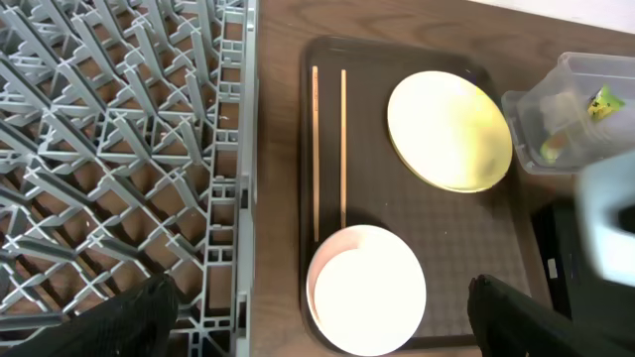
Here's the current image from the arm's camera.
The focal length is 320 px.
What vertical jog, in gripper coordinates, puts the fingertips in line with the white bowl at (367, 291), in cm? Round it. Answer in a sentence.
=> Shift 19 cm down.
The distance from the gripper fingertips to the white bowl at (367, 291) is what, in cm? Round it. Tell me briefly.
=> 27 cm, roughly.
